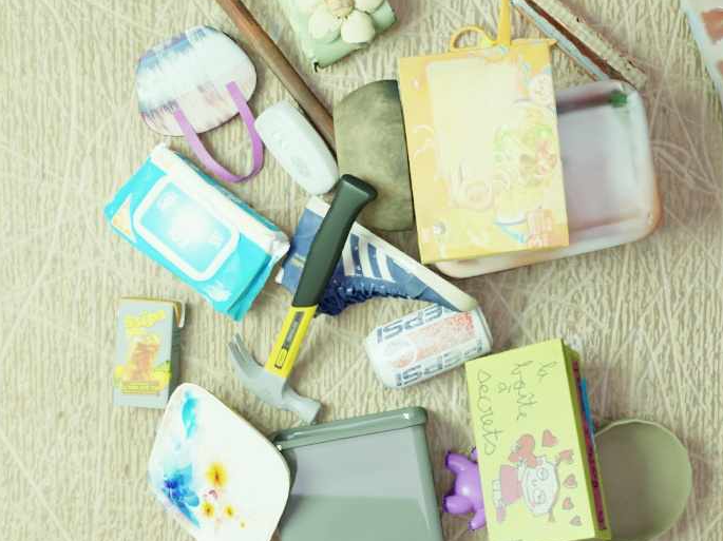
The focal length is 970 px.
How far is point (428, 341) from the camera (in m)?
1.07
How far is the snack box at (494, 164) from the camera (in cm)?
94.5
